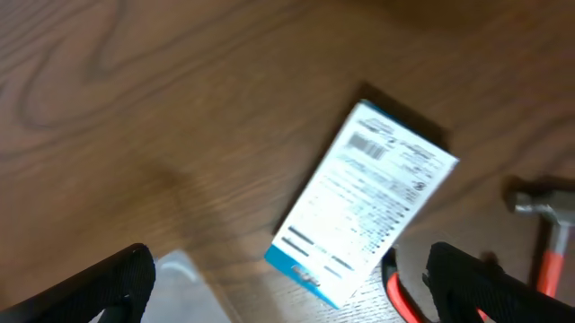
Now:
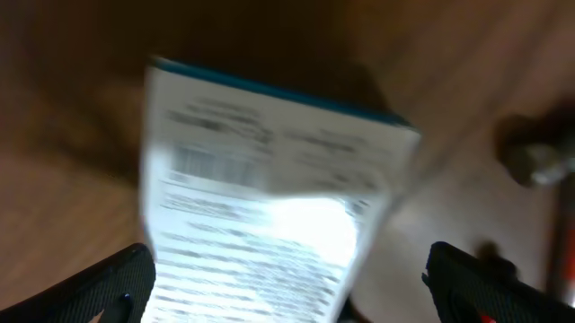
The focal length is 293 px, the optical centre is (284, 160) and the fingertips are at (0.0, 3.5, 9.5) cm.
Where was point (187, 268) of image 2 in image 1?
[330, 191]
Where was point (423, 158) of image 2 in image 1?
[459, 183]
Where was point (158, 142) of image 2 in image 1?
[348, 129]
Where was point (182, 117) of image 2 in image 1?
[362, 123]
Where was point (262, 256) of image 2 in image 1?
[367, 196]
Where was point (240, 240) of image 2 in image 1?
[361, 185]
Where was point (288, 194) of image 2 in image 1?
[392, 169]
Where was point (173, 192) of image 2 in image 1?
[343, 152]
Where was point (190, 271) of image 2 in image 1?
[331, 193]
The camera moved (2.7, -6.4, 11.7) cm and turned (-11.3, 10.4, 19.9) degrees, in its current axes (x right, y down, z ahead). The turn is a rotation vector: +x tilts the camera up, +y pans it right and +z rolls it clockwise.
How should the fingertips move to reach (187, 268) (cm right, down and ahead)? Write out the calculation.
In image 1: (330, 191)
Lens distortion: small
With the camera's turn undone = (330, 191) rotated by (11.3, -10.4, -19.9) degrees = (275, 126)
Disparity in y = 126 - 268 = -142 px
Pixels from centre = 126 - 160 = -34 px
Depth = (focal length * move down - pixels from centre * move ahead) / disparity = (293 * (-6.4) - (-34) * 11.7) / (-142) = (-1875.2 - (-397.8)) / (-142) = -1477.4 / (-142) = 10.4 cm
Right of the camera = (x - centre x) * depth / focal length = (187 - 284) * 10.4 / 293 = -3.4 cm
Down from the camera = (y - centre y) * depth / focal length = (268 - 160) * 10.4 / 293 = 3.8 cm
From the fingertips = (right, down, depth) - fingertips = (-3.4, 3.8, 10.4) - (0.0, 3.5, 9.5) = (-3.4, 0.3, 0.9) cm
Between the fingers? maybe
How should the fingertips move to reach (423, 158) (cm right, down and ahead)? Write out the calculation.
In image 1: (459, 183)
Lens distortion: small
With the camera's turn undone = (459, 183) rotated by (11.3, -10.4, -19.9) degrees = (385, 78)
Disparity in y = 78 - 158 = -80 px
Pixels from centre = 78 - 160 = -82 px
Depth = (focal length * move down - pixels from centre * move ahead) / disparity = (293 * (-6.4) - (-82) * 11.7) / (-80) = (-1875.2 - (-959.4)) / (-80) = -915.8 / (-80) = 11.4 cm
Right of the camera = (x - centre x) * depth / focal length = (423 - 284) * 11.4 / 293 = 5.4 cm
Down from the camera = (y - centre y) * depth / focal length = (158 - 160) * 11.4 / 293 = -0.1 cm
From the fingertips = (right, down, depth) - fingertips = (5.4, -0.1, 11.4) - (0.0, 3.5, 9.5) = (5.4, -3.6, 1.9) cm
Between the fingers? no
